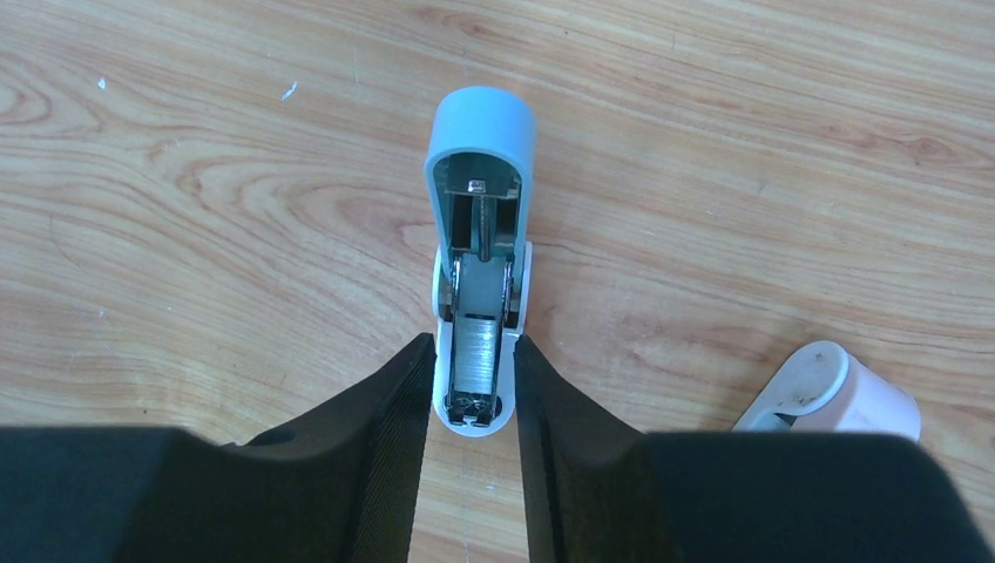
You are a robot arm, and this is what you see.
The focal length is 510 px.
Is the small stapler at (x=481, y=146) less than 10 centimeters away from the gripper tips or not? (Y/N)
Y
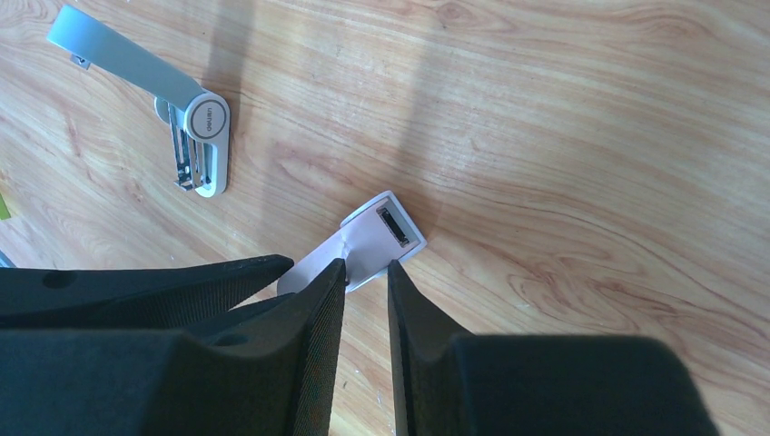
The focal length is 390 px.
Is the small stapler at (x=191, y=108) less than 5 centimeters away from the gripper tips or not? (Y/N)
N
